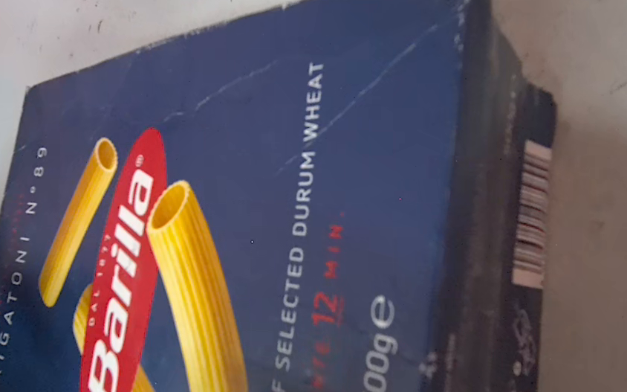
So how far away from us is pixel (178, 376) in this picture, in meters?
Around 0.118 m.

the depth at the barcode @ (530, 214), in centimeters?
Around 12.5 cm.

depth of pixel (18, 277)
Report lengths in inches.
Around 7.2 in.

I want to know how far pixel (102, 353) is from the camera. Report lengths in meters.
Around 0.140 m.

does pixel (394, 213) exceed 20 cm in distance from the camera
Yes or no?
No.

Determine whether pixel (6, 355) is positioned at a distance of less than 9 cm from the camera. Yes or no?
No.

